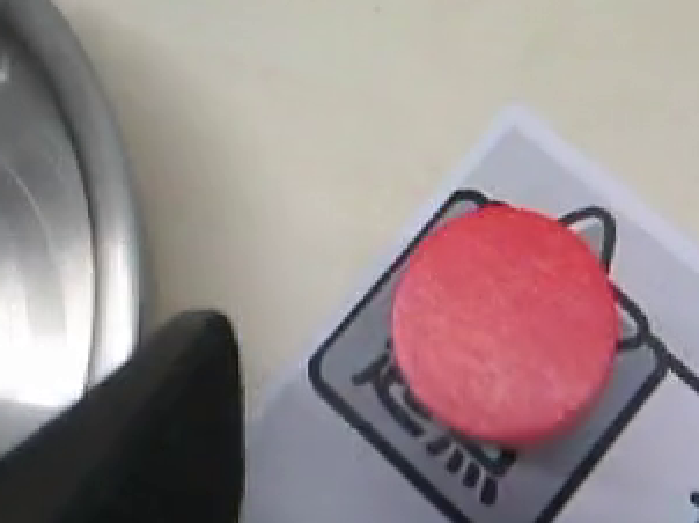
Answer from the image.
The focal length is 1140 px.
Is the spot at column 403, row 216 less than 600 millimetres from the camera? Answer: yes
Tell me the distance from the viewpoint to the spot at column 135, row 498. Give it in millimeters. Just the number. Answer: 93
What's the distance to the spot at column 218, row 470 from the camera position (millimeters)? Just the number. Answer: 115
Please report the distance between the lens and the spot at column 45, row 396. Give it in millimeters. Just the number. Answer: 233
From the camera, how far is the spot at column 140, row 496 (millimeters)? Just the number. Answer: 94
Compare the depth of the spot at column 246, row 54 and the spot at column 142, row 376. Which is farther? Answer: spot at column 246, row 54
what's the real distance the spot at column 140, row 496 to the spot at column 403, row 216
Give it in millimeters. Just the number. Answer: 141
